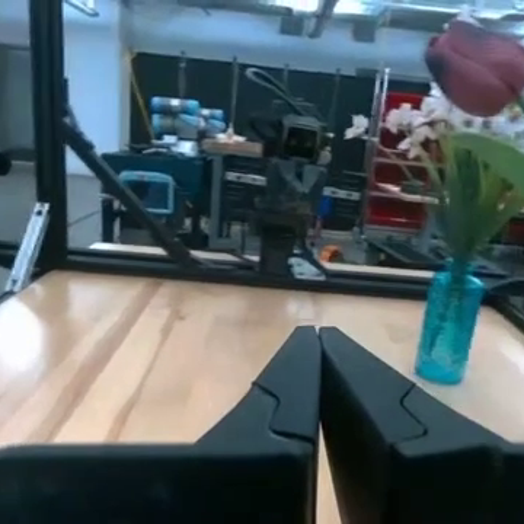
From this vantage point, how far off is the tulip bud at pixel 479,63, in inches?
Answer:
8.2in
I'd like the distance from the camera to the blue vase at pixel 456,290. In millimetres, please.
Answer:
492mm
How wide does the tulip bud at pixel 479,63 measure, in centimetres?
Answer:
4.6cm
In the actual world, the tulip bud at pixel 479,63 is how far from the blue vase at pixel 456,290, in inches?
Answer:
12.7in
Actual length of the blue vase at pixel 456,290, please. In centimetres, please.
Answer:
13.5cm
